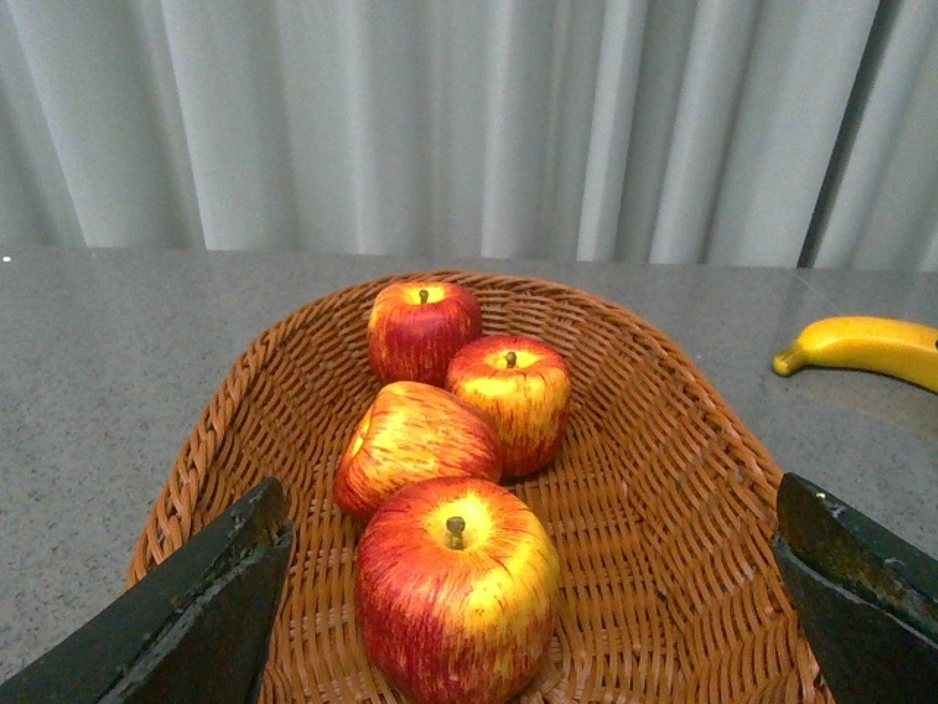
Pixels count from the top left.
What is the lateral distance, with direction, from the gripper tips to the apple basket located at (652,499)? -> right by 0.081 m
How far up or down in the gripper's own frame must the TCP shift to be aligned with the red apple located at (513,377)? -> down by 0.080 m
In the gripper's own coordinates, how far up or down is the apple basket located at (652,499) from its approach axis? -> down by 0.131 m
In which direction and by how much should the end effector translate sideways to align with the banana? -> right by 0.303 m
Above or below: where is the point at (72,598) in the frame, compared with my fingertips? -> below
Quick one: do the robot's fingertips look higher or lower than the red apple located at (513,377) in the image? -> lower
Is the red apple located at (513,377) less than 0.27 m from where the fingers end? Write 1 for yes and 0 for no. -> 1
